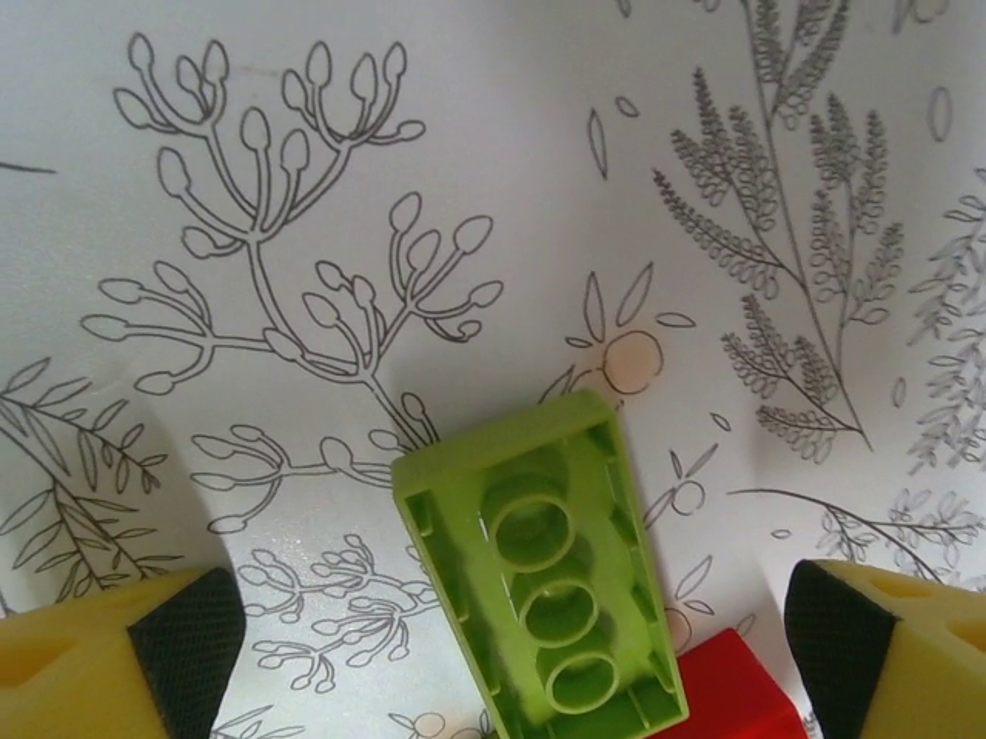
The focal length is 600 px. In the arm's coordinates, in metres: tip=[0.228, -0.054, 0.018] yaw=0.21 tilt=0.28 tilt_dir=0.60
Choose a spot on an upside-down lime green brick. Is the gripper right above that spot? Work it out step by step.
Upside-down lime green brick: at (539, 591)
Where the gripper would land: (509, 589)
Offset right in the picture ≈ 0.004 m
Offset up in the picture ≈ 0.002 m
Picture right, in the arm's axes = (cos(yaw), sin(yaw)) = (cos(0.21), sin(0.21)) = (0.978, 0.208)
Picture up, in the arm's axes = (-sin(yaw), cos(yaw)) = (-0.208, 0.978)
Move = offset right × picture right + offset up × picture up = 0.004 × (0.978, 0.208) + 0.002 × (-0.208, 0.978) = (0.003, 0.003) m
Target = tip + move = (0.228, -0.054) + (0.003, 0.003) = (0.231, -0.051) m
Length of the move = √(0.003² + 0.003²) = 0.004 m
Lined up (within 0.02 m)? 0.004 < 0.02, so yes
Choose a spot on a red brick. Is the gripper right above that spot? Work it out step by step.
Red brick: at (724, 698)
Where the gripper would land: (509, 589)
Offset right in the picture ≈ 0.039 m
Offset up in the picture ≈ -0.031 m
Picture right, in the arm's axes = (cos(yaw), sin(yaw)) = (cos(0.21), sin(0.21)) = (0.978, 0.208)
Picture up, in the arm's axes = (-sin(yaw), cos(yaw)) = (-0.208, 0.978)
Move = offset right × picture right + offset up × picture up = 0.039 × (0.978, 0.208) + (-0.031) × (-0.208, 0.978) = (0.045, -0.022) m
Target = tip + move = (0.228, -0.054) + (0.045, -0.022) = (0.273, -0.076) m
Length of the move = √(0.045² + (-0.022)²) = 0.050 m
Lined up (within 0.02 m)? 0.050 ≥ 0.02, so no
